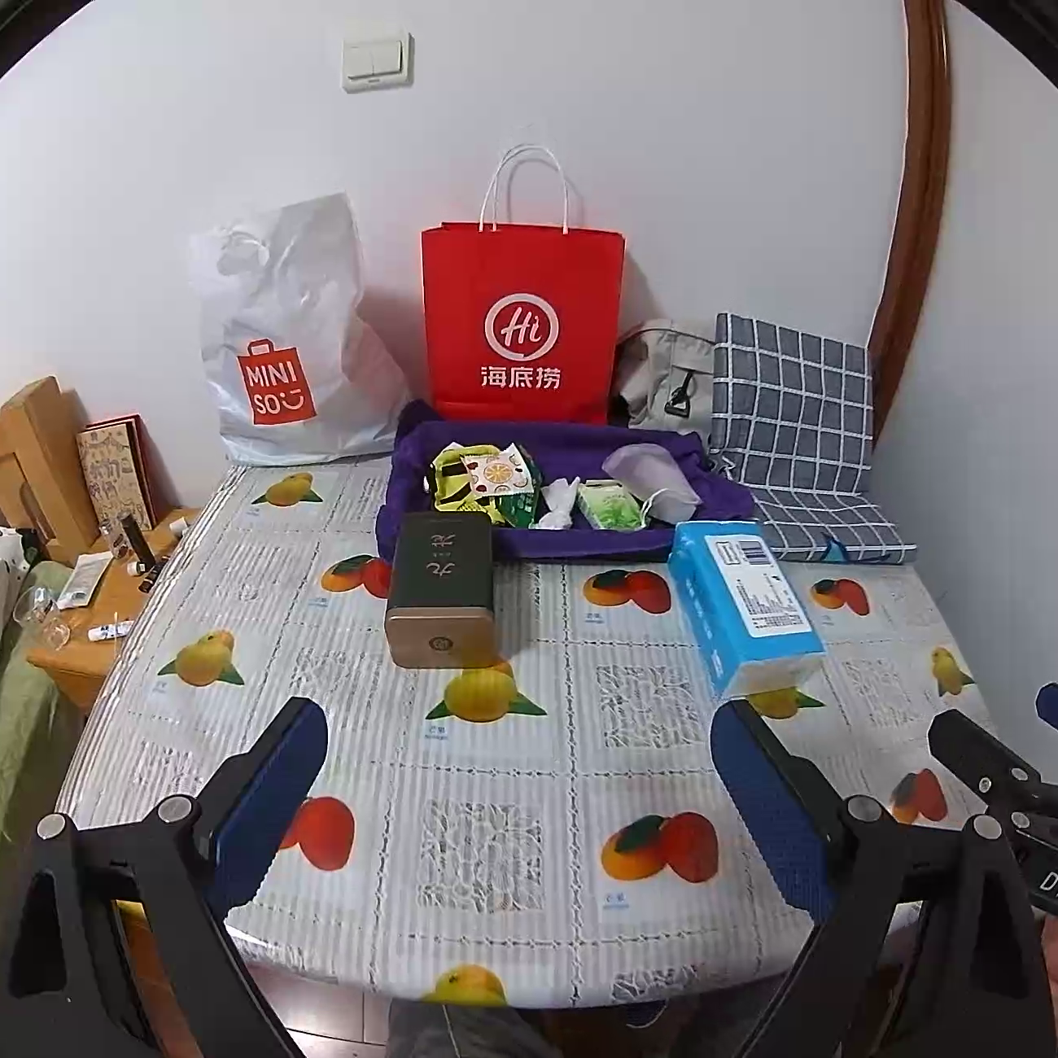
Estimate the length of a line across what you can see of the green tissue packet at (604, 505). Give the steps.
Real size ≈ 6.5 cm
Edge pixels: (579, 505), (640, 505)
Size in pixels = 640 − 579 = 61 px
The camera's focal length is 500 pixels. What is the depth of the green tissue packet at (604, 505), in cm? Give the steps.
Distance = focal length × real size / size in pixels = 500 × 6.5 / 61 = 53.3 cm
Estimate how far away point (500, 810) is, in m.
0.306
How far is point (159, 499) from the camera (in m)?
0.776
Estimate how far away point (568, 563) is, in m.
0.482
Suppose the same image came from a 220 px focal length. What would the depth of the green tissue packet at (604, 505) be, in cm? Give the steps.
Distance = focal length × real size / size in pixels = 220 × 6.5 / 61 = 23.4 cm
